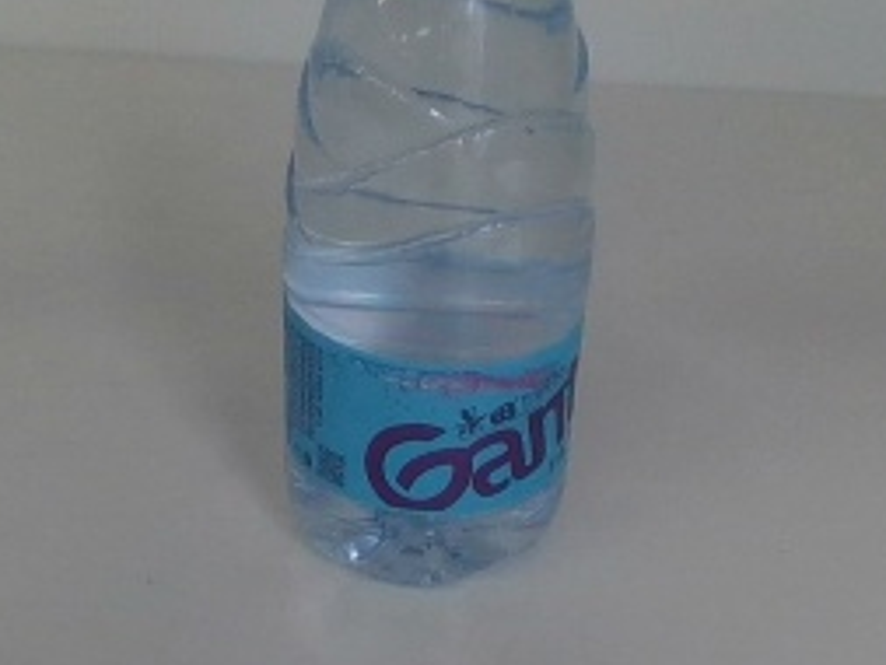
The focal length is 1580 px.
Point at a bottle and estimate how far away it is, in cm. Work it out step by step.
Position in the image: (443, 145)
Endpoints: (285, 248), (590, 248)
Apparent size = 590 - 285 = 305 px
True size: about 6.2 cm
Depth = focal length * true size / apparent size = 1580 * 6.2 / 305 = 32.1 cm
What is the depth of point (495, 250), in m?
0.308
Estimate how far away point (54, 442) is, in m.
0.399
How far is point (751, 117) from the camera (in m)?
0.585
